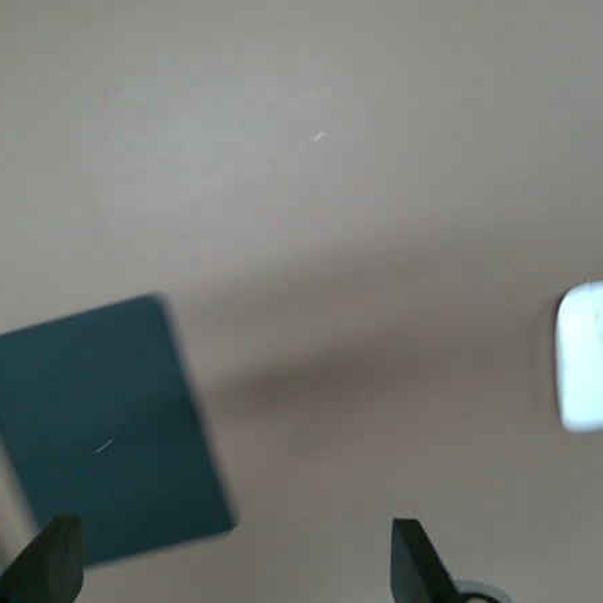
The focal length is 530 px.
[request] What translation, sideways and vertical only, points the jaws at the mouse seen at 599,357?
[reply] 0.264 m to the right, 0.021 m up
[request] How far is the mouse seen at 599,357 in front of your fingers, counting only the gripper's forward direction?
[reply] 0.242 m
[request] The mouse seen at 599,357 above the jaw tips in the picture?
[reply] yes
